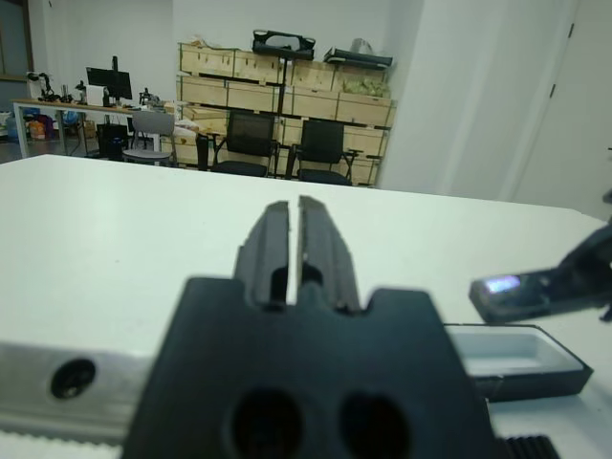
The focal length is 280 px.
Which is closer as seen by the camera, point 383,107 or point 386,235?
point 386,235

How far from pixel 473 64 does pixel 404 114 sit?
25.26 inches

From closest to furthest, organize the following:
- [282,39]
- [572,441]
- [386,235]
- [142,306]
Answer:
[572,441] → [142,306] → [386,235] → [282,39]

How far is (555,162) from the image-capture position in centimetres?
216.0

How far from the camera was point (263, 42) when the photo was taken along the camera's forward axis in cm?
282.6

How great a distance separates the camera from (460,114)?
8.221 ft

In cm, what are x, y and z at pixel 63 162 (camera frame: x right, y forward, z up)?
(-48.7, 60.5, 14.9)

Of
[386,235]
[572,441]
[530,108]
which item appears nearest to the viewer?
[572,441]

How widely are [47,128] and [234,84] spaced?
2.355 meters

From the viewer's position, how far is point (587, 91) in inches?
75.38

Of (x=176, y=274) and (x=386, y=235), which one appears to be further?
(x=386, y=235)

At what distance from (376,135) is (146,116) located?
7.175 feet

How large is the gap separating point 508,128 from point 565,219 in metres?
2.370

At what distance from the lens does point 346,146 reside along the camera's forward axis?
3.008m

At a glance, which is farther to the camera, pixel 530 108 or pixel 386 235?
pixel 530 108

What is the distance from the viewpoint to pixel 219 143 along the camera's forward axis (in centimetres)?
268.3

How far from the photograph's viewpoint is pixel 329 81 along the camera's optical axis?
9.383ft

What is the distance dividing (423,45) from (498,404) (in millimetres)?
2950

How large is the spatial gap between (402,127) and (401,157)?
0.885ft

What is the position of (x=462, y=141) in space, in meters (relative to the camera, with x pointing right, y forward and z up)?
(1.581, 2.573, 0.822)

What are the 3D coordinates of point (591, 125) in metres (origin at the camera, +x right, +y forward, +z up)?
(2.092, 1.872, 0.729)

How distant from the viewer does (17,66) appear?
10.873 feet

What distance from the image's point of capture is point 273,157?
284.0 cm
